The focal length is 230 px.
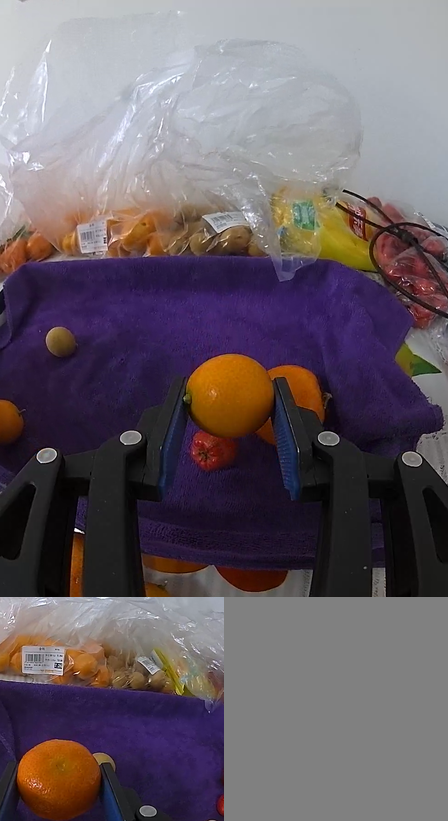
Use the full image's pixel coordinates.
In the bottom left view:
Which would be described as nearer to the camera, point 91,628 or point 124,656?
point 91,628

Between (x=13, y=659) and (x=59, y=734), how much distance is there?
0.125 metres

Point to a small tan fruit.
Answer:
(104, 759)

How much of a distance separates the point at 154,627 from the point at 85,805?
0.762ft

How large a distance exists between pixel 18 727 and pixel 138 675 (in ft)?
0.615

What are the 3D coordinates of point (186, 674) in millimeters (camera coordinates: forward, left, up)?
(313, -109, 48)

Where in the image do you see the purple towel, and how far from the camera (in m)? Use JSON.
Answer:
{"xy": [156, 735], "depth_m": 0.272}

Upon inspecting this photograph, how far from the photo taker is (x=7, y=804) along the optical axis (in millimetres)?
76

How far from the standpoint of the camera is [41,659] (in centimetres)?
27.5

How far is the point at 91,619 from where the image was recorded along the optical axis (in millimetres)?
246

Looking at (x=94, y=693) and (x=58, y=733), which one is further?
(x=94, y=693)

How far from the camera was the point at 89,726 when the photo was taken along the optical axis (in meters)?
0.245

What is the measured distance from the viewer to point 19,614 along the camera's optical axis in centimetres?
16.3

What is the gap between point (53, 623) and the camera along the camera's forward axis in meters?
0.239

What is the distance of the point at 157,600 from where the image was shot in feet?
0.444

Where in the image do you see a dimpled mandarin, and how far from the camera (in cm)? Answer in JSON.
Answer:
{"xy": [58, 778], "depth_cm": 9.2}

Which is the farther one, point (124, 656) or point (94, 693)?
point (124, 656)

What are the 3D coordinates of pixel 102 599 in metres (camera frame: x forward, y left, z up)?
(0.141, 0.004, 0.074)

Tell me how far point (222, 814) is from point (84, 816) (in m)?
0.149

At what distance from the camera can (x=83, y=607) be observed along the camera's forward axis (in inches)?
9.08
